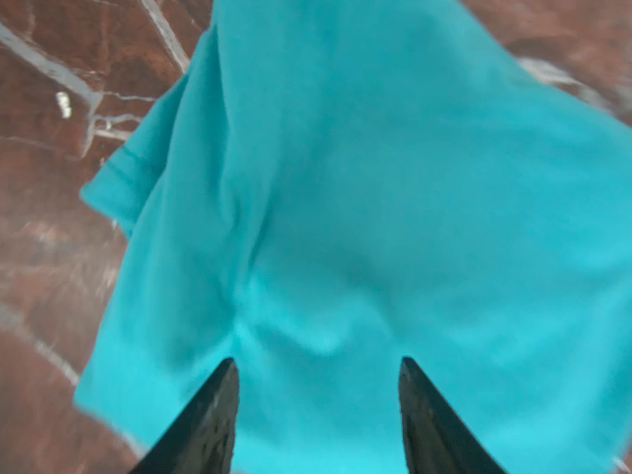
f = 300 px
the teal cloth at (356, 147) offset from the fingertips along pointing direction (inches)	2.2
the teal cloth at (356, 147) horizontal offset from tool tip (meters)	right 0.017
